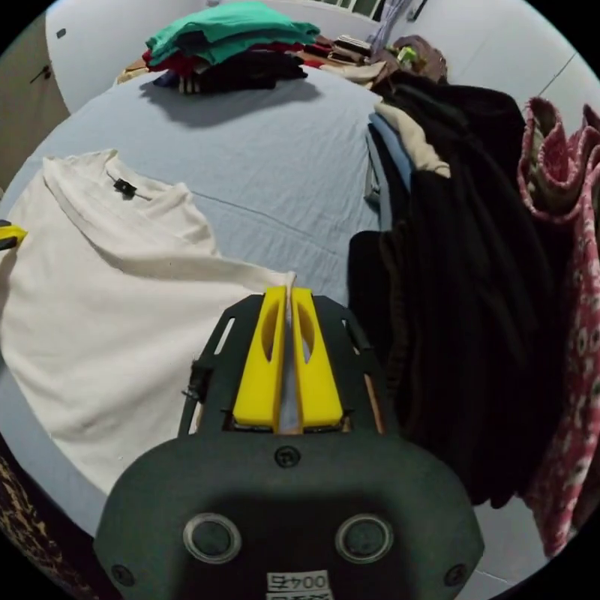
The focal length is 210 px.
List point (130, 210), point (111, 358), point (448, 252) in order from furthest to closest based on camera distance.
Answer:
point (130, 210) > point (111, 358) > point (448, 252)

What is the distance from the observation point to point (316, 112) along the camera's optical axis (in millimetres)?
376

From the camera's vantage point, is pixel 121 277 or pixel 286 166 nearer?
pixel 121 277

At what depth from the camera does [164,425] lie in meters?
0.18

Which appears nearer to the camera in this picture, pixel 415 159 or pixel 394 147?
pixel 415 159

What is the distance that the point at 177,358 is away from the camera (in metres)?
0.20

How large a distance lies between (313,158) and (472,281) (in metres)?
0.33

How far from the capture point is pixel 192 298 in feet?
0.71

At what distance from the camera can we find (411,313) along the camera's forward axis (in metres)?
0.17

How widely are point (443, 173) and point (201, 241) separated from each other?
0.29 m

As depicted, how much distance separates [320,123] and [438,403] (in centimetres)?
52.7

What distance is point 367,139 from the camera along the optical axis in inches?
14.39

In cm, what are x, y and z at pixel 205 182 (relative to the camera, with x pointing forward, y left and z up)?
(26.7, 14.1, 17.7)

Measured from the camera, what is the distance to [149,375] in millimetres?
185

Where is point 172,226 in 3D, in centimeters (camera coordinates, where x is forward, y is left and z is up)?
(23.2, 16.5, 9.7)

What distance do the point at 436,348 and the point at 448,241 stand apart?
0.08 metres

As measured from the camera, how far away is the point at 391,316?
18.8 centimetres

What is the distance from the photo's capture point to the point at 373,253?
0.757 ft

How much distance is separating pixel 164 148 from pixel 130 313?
30.1cm

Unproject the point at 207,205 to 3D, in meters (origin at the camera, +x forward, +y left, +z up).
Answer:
(0.258, 0.129, 0.133)

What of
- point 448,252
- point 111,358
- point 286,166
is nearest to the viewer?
point 448,252

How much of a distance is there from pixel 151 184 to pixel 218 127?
0.18 metres
